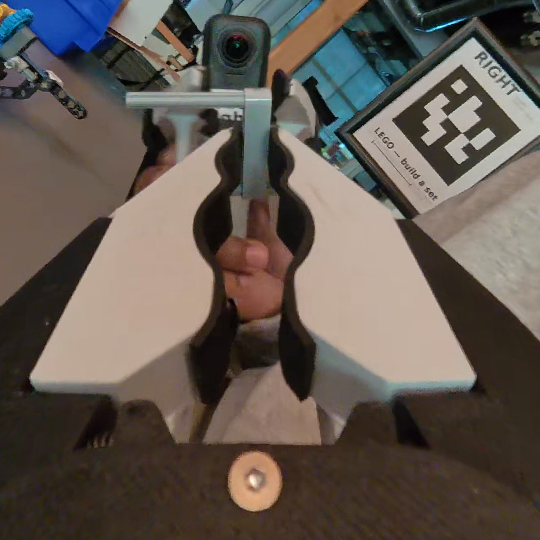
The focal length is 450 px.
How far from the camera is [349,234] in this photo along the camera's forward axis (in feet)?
0.304

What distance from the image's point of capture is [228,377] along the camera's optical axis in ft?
0.899

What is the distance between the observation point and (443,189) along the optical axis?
2.512 ft

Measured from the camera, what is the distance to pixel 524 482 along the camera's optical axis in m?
0.061

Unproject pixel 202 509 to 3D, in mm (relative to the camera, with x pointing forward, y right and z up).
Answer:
(55, -7, -24)

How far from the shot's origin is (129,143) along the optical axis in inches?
17.66

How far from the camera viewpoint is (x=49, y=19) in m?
0.413

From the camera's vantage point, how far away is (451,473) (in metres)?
0.058

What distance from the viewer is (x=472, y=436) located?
6.5 centimetres

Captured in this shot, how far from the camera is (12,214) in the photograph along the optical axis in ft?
0.703
